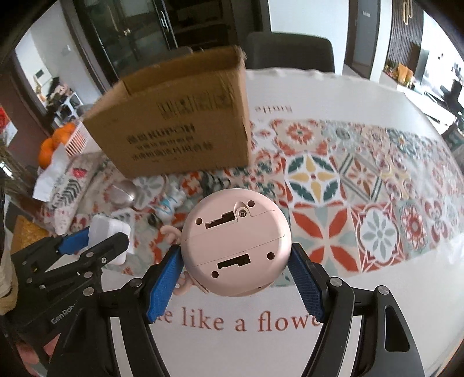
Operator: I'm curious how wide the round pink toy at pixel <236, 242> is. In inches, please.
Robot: 2.6
